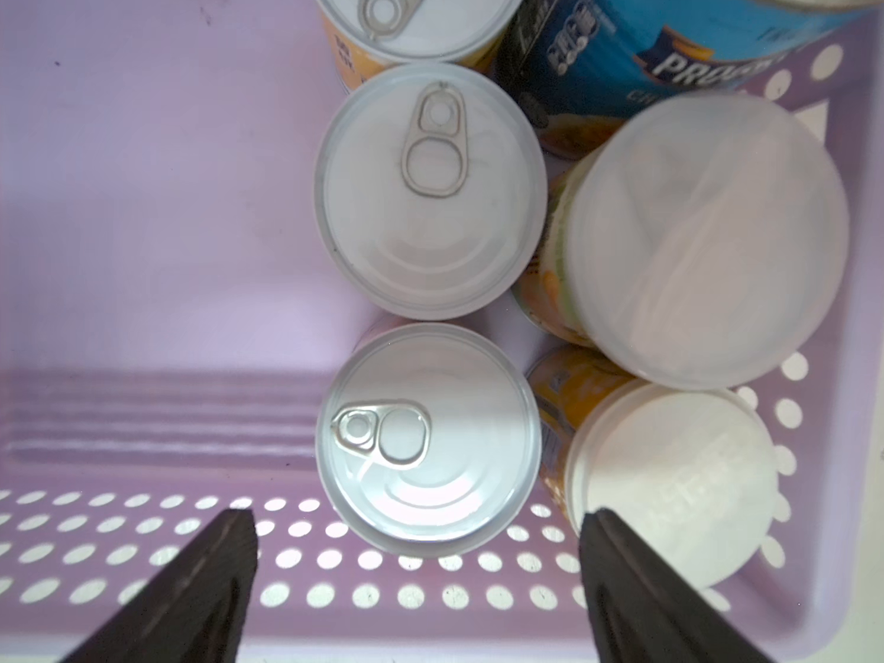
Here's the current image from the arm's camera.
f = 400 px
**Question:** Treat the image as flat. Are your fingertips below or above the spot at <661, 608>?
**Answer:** above

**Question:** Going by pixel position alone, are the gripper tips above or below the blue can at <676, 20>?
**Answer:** below

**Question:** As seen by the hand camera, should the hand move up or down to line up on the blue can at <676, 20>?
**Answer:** up

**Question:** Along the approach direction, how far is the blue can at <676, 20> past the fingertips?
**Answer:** around 4.9 centimetres

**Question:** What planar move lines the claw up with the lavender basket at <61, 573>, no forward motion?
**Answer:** 12.2 centimetres left, then 4.6 centimetres down

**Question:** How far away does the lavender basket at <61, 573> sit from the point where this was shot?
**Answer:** around 13.3 centimetres

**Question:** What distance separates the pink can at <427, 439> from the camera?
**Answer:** around 13.6 centimetres

